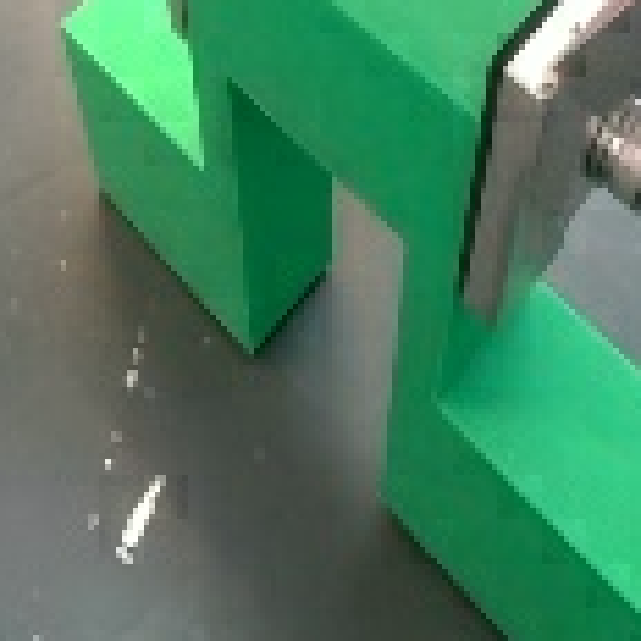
**Question:** Range to the point at (268, 262)? Answer in centimeters.
**Answer:** 19.9 cm

**Question:** How much extra depth does the point at (240, 566) have over the point at (516, 339)? Answer in centimeters.
**Answer:** 3.2 cm

**Question:** What is the Euclidean distance between the point at (516, 339) and the point at (522, 240)? Answer in centimeters.
**Answer:** 4.5 cm

**Question:** Is the point at (522, 240) nearer to the camera than the point at (69, 273), or the other way round?
**Answer:** The point at (522, 240)

**Question:** Camera-to-point at (8, 627) range? Answer in centimeters.
**Answer:** 18.9 cm

**Question:** Please verify whether the lens is less than 40 cm from the point at (74, 245). Reply YES or NO.
**Answer:** YES

